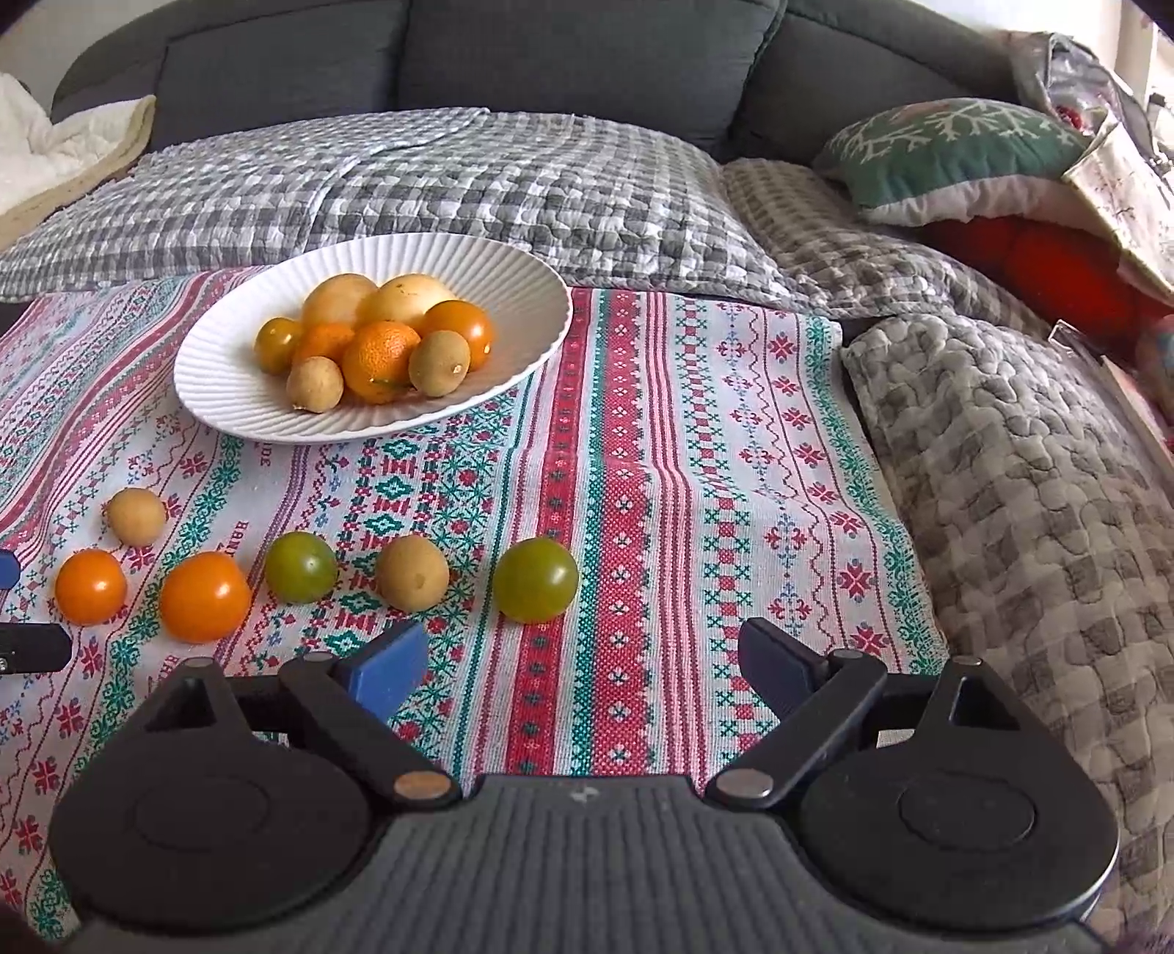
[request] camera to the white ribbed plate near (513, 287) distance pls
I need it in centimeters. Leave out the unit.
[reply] 29.5
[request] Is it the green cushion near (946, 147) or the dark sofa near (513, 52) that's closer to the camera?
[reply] green cushion
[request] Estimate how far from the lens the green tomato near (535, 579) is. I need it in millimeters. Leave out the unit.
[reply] 178
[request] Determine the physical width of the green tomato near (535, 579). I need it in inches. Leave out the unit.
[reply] 1.2
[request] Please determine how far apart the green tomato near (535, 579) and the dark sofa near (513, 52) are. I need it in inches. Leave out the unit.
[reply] 33.1
